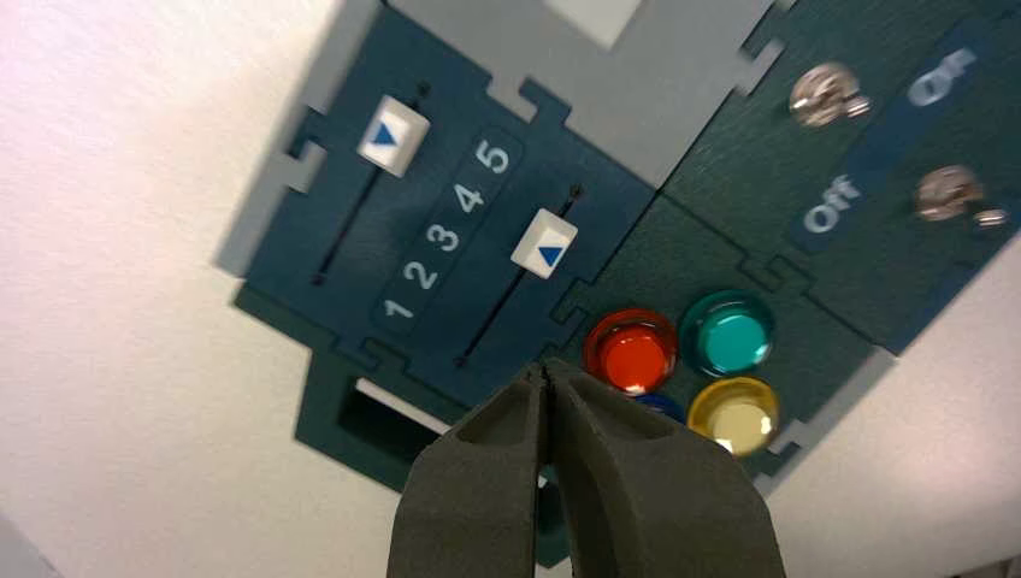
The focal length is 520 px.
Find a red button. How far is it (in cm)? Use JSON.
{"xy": [632, 340], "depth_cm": 17.2}
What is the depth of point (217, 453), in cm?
29.9
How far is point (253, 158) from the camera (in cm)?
24.7
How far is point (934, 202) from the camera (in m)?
0.164
